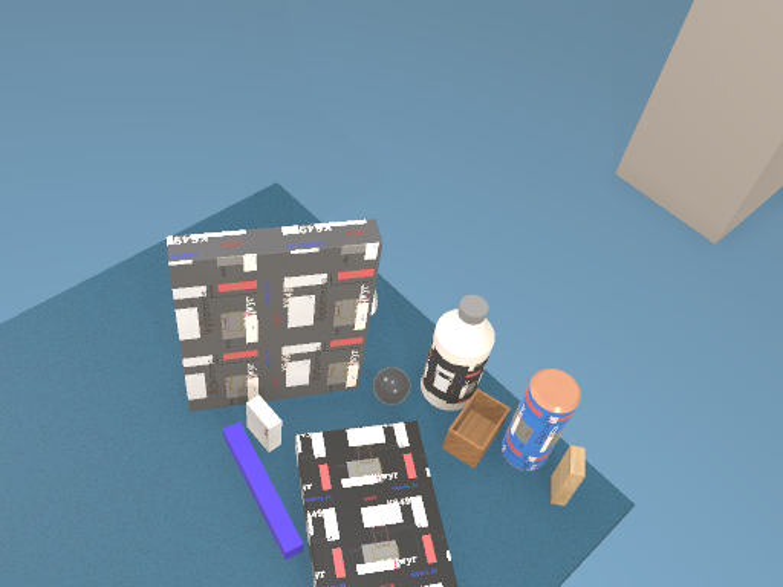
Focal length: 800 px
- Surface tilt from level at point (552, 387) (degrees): 0
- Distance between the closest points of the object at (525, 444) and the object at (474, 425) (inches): 0.3
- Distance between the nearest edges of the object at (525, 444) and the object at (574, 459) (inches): 0.6
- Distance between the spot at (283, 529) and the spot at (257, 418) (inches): 4.6
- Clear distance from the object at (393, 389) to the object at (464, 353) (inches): 0.7
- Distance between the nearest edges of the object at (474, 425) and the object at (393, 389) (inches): 2.5
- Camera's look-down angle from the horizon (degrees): 50
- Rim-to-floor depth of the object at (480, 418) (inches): 1.6
